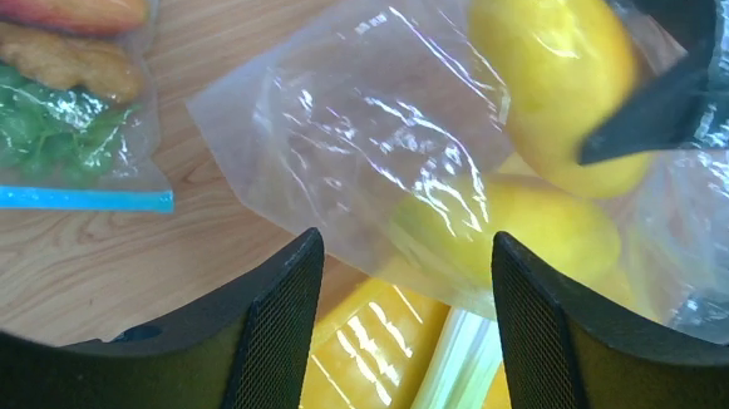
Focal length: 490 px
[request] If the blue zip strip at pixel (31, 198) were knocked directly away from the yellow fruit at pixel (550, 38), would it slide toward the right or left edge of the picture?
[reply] left
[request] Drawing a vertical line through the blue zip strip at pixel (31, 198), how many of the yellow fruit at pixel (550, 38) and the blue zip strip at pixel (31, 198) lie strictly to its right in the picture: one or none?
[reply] one
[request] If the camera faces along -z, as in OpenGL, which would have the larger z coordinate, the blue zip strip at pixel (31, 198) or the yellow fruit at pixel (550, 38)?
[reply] the yellow fruit
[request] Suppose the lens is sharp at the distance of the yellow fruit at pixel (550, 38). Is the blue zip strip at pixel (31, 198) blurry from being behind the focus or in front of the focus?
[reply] behind the focus
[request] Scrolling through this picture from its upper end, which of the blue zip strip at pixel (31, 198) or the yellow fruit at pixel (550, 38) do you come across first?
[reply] the yellow fruit
